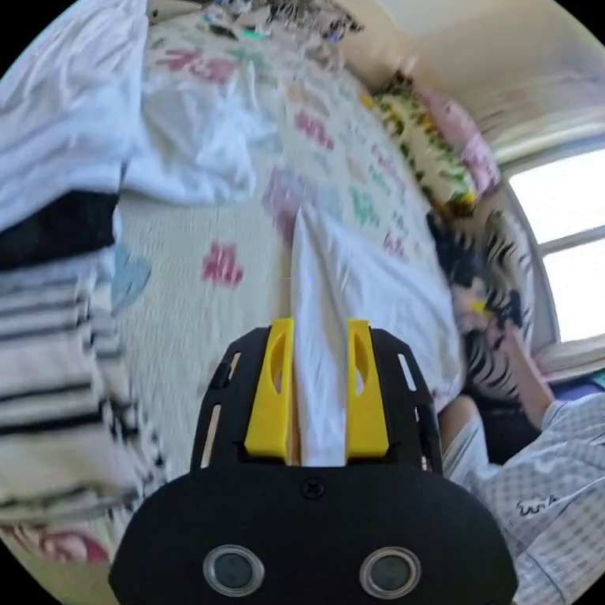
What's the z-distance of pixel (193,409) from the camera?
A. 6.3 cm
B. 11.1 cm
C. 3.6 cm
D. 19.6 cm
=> D
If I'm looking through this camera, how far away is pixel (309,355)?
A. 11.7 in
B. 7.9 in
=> A
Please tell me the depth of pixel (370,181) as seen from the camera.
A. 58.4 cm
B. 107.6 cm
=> A
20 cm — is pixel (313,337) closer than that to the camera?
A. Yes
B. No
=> B
